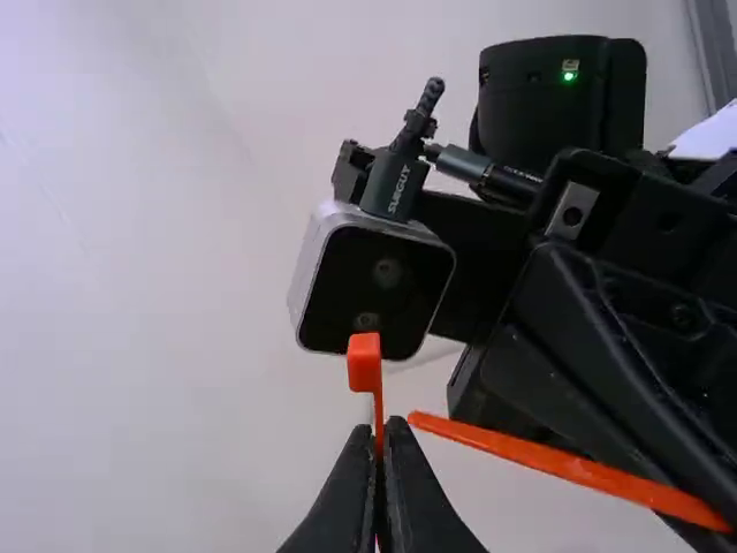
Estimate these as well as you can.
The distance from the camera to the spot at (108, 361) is 18.8 inches.
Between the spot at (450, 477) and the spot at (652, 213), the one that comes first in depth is the spot at (652, 213).
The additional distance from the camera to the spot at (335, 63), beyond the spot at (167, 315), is 9.6 inches.
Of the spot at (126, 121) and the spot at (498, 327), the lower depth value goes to the spot at (498, 327).
